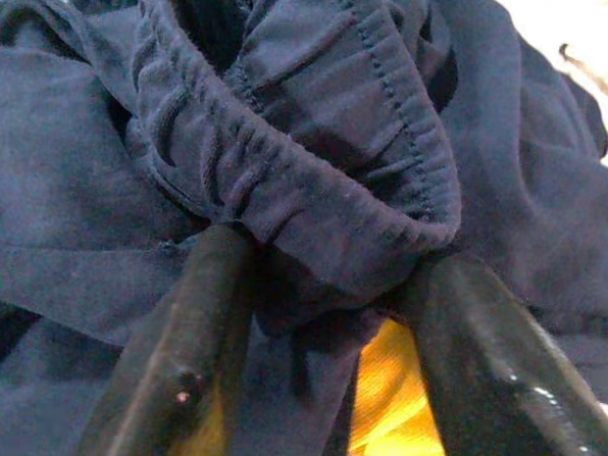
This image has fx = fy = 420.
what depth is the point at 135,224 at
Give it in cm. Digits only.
10.4
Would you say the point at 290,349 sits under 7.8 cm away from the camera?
no
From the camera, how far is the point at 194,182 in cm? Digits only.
9.2
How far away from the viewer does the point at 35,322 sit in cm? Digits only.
10.6
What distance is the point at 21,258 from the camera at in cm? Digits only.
9.6
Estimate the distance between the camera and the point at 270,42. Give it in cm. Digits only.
8.4
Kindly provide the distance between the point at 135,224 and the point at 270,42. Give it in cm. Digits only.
5.5
